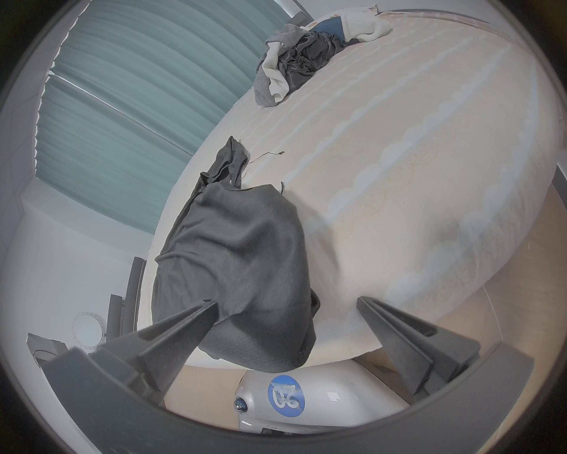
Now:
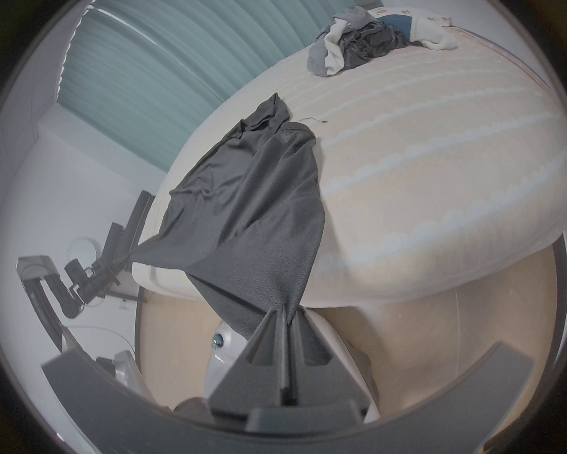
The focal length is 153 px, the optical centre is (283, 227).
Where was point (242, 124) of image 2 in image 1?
[204, 178]
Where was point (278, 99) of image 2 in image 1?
[234, 141]
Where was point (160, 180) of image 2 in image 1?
[148, 244]
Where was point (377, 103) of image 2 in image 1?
[331, 113]
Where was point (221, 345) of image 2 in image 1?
[245, 409]
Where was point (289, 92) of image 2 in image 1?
[245, 131]
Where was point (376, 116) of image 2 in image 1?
[334, 129]
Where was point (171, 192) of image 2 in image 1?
[157, 259]
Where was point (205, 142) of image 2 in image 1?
[180, 200]
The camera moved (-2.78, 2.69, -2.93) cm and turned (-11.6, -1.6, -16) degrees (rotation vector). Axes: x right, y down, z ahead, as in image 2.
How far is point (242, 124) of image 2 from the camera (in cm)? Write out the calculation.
Same point in image 1: (204, 178)
Lens distortion: too large to triangulate
Depth by eye ≈ 32.1 cm
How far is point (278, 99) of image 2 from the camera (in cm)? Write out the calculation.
Same point in image 1: (234, 141)
Lens distortion: too large to triangulate
Depth by eye ≈ 30.5 cm
